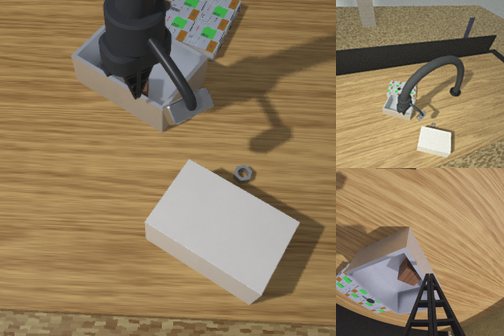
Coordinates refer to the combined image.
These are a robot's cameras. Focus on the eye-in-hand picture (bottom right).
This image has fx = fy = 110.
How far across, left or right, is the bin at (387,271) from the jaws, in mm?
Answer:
Left 89 mm
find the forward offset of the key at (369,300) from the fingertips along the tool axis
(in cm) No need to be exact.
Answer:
5 cm
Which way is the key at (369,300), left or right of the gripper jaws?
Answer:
Left
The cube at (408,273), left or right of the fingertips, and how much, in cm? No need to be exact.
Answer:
Left 3 cm
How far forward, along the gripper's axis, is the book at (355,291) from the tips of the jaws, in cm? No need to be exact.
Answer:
6 cm
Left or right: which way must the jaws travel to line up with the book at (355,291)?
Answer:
Left
